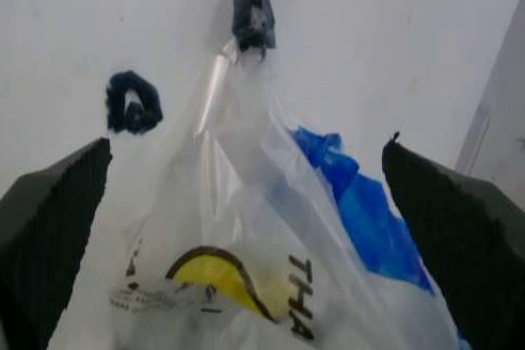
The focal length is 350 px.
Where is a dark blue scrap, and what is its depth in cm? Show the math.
Pixel: (136, 117)
Opposite edges: (107, 105), (159, 100)
Size in the image = sqrt((159 - 107)^2 + (105 - 100)^2) = 52 px
Actual size: about 5.4 cm
Distance = focal length * actual size / size in the image = 350 * 5.4 / 52 = 36.3 cm
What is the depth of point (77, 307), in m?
0.385
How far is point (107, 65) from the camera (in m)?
0.344
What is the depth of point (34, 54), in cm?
31.4
